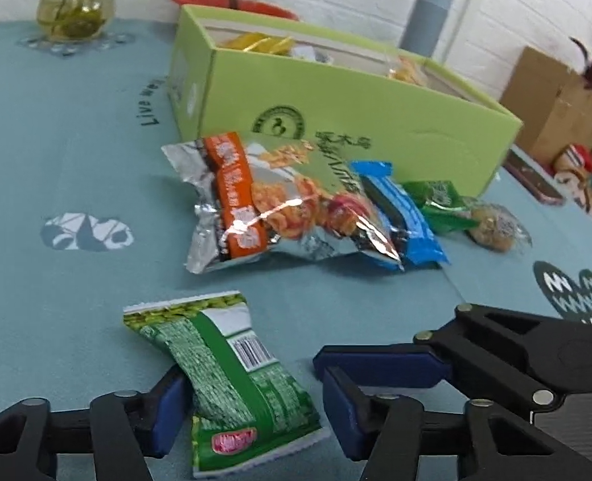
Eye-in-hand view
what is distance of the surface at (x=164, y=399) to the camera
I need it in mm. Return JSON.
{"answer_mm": 111}
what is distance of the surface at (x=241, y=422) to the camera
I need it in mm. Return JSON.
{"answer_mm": 136}
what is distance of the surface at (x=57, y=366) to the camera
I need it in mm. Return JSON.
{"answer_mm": 149}
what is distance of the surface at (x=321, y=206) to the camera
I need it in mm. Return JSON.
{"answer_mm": 211}
